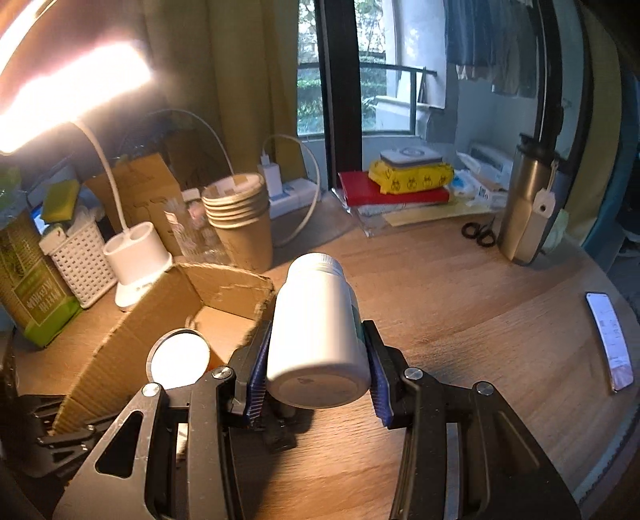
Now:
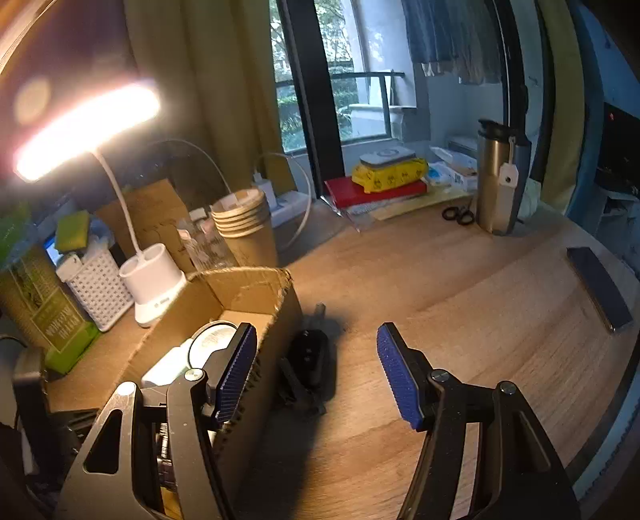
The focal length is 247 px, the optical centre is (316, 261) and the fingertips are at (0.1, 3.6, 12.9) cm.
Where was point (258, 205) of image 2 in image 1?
[255, 194]
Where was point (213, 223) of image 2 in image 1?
[203, 209]
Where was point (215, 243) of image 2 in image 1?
[208, 229]
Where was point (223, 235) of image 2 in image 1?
[213, 223]
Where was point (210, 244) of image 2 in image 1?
[201, 229]
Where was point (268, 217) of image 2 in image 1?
[266, 209]
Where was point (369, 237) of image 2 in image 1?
[377, 244]
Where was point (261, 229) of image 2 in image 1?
[256, 222]
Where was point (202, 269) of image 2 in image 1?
[187, 256]
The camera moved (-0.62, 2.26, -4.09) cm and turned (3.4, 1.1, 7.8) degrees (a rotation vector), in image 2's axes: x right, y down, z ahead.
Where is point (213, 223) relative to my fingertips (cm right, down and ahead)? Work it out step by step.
Match in image 1: (203, 209)
Lens distortion: too large to triangulate
Depth by eye: about 30.0 cm
Right of the camera: about -13.4 cm
Down from the camera: about -5.0 cm
From the fingertips = (right, down, depth) - fingertips = (-13.4, -5.0, 30.0) - (0.1, 3.6, 12.9) = (-13.5, -8.6, 17.1) cm
Is that point where the fingertips would close? no
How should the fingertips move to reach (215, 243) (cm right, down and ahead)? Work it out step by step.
Match in image 1: (208, 229)
Lens distortion: too large to triangulate
Depth by eye: about 31.1 cm
Right of the camera: about -13.4 cm
Down from the camera: about -2.4 cm
From the fingertips = (right, down, depth) - fingertips = (-13.4, -2.4, 31.1) - (0.1, 3.6, 12.9) = (-13.5, -6.0, 18.2) cm
Is that point where the fingertips would close? no
